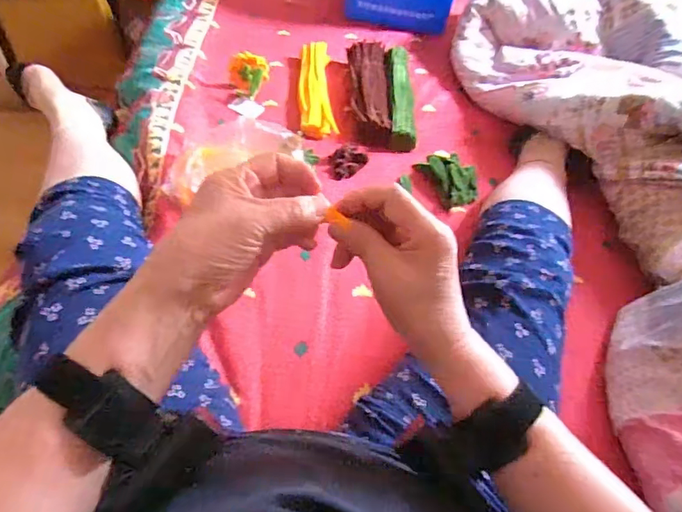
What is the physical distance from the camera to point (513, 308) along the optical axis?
532 millimetres

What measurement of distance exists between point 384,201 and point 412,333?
0.290ft

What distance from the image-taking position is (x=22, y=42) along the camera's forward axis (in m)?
1.48

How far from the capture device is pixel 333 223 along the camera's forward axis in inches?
12.90

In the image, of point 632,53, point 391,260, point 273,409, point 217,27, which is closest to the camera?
point 391,260

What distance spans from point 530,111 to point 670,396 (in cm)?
51.0

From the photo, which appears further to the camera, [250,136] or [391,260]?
[250,136]

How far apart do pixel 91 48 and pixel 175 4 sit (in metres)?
0.60

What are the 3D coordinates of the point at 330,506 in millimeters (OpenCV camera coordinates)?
(-6, 147, 285)

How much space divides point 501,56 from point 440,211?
405 mm

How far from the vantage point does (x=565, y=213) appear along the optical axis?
2.404 feet

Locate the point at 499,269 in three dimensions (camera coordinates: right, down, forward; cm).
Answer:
(18.5, 1.6, 56.9)

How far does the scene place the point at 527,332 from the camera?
1.671 feet

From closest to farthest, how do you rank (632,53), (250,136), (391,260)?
(391,260)
(250,136)
(632,53)

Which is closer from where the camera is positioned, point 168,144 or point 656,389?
point 656,389

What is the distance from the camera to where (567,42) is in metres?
0.93

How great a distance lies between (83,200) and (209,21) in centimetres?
67.0

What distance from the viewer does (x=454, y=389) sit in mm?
318

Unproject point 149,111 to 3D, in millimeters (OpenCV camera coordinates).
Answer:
(-331, -249, 840)

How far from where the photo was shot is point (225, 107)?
3.013 feet

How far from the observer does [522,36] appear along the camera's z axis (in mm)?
978

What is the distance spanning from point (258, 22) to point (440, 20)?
42.6cm

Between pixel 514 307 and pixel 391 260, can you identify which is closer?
pixel 391 260
